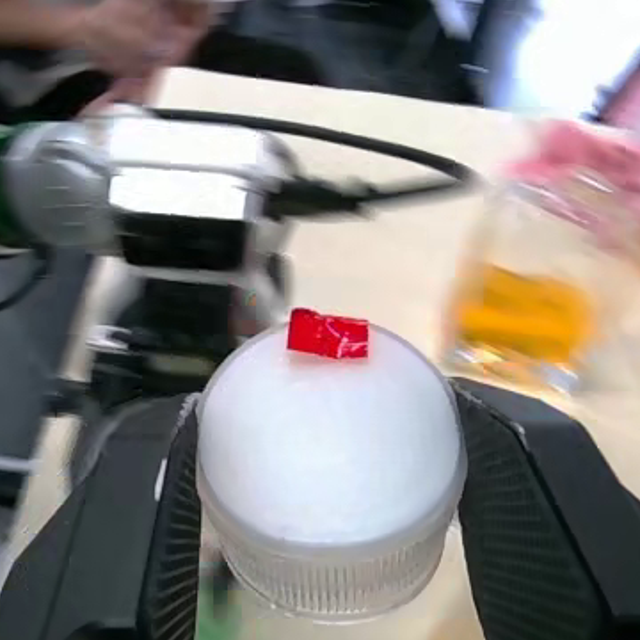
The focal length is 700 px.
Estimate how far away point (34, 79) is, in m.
0.942
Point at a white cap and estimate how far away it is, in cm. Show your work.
Position in the image: (329, 459)
Edges: (331, 360), (331, 619)
Size in the image = 619 - 360 = 259 px
Actual size ≈ 3.6 cm
Distance = focal length × actual size / size in the image = 700 × 3.6 / 259 = 9.7 cm
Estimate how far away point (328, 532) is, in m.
0.085
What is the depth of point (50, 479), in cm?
36.5
